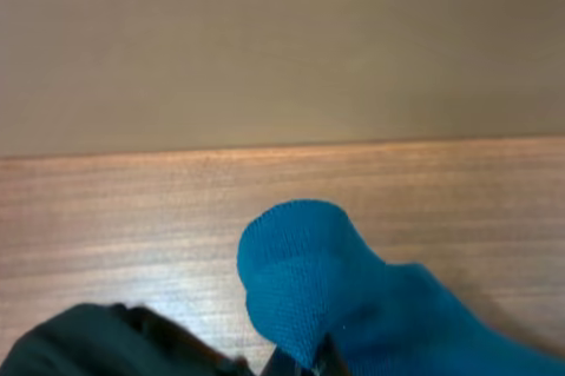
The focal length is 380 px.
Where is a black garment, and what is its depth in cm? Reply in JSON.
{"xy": [106, 365], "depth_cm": 27.7}
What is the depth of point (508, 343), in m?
0.28
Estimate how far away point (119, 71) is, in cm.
25.9
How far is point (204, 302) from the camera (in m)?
0.32
